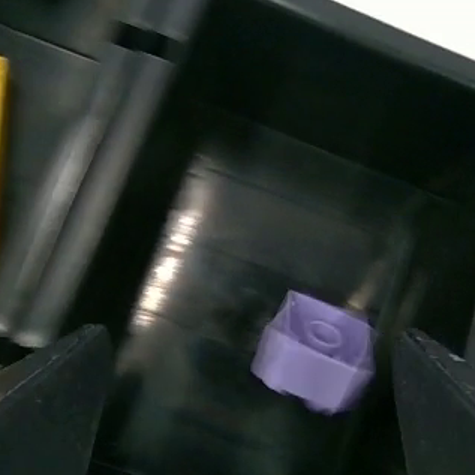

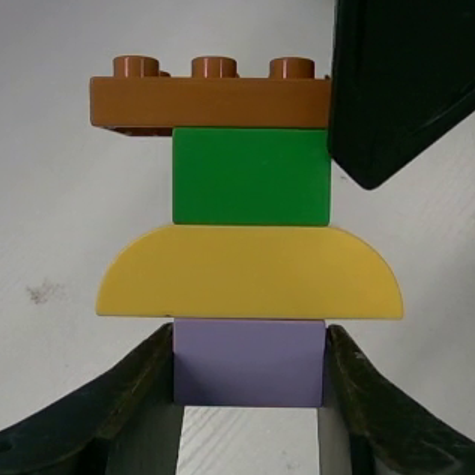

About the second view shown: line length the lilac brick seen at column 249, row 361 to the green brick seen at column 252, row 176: 0.038 m
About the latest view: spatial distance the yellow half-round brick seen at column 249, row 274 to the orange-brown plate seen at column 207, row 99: 0.035 m
